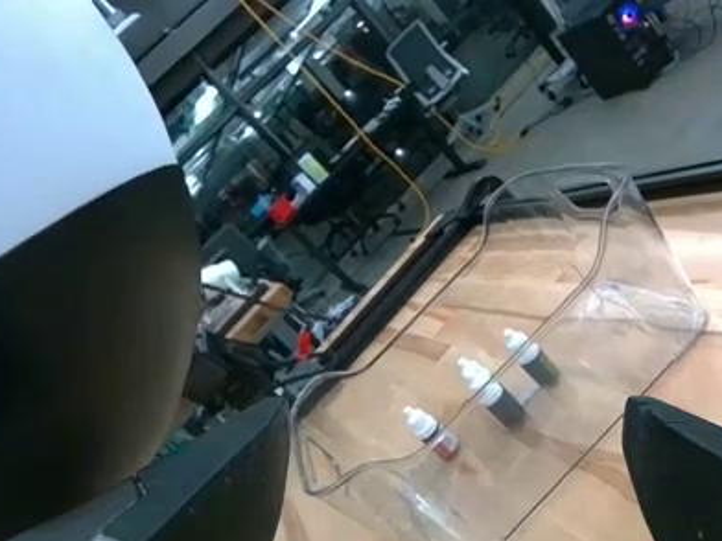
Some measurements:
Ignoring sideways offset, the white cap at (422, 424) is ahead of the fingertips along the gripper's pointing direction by 296 millimetres.
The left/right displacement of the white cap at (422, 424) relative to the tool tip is 5 millimetres left.
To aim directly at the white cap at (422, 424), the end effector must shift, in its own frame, down.
